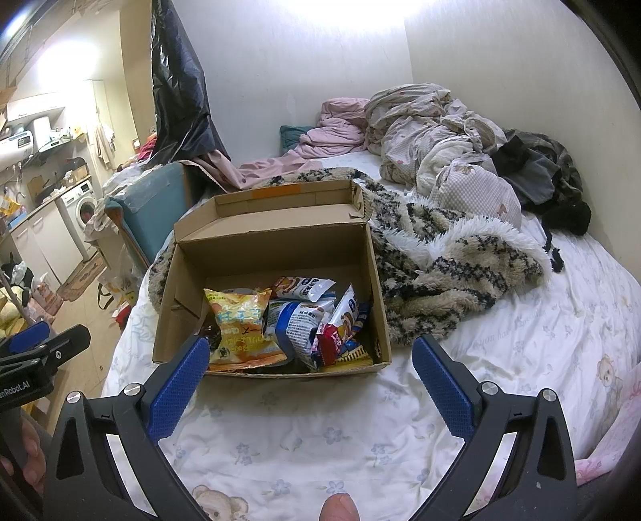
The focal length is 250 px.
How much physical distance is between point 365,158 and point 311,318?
1183mm

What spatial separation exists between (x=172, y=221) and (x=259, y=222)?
569mm

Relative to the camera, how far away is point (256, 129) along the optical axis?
58.71 inches

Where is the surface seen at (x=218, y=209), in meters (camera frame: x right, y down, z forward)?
(-0.196, -0.121, 0.489)

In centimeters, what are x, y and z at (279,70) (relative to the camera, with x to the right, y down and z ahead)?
(-21.0, -131.3, 126.6)

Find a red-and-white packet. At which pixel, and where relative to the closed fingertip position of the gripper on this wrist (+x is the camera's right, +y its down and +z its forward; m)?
[335,341], offset (0.025, 0.043, 0.125)

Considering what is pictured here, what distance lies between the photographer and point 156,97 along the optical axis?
0.796 metres

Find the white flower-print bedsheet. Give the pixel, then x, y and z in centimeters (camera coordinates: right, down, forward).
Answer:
[321, 433], at (1.2, 19.5, 24.1)

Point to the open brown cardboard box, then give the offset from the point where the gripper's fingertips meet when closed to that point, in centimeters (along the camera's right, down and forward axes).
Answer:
(267, 255), offset (-6.7, -5.3, 24.1)

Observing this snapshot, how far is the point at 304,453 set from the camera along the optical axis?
0.221m

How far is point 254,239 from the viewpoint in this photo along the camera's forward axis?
33.5cm

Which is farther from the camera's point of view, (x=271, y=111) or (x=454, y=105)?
(x=271, y=111)

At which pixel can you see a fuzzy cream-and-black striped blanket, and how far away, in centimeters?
(441, 265), 31.4 centimeters

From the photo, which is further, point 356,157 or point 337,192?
point 356,157

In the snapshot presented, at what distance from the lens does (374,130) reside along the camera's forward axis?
125.5 cm

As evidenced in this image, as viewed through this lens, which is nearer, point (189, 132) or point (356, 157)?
point (189, 132)

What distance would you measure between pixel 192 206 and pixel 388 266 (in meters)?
0.908

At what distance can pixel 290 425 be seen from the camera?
0.253m

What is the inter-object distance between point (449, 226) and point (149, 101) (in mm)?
1897

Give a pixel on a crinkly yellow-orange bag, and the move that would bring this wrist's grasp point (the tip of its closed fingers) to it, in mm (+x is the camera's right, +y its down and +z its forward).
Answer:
(236, 321), offset (-84, 25, 135)

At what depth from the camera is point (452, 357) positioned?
28.7cm

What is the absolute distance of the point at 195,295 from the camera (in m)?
0.375

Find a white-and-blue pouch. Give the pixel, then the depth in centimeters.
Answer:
(299, 321), 29.0 centimeters
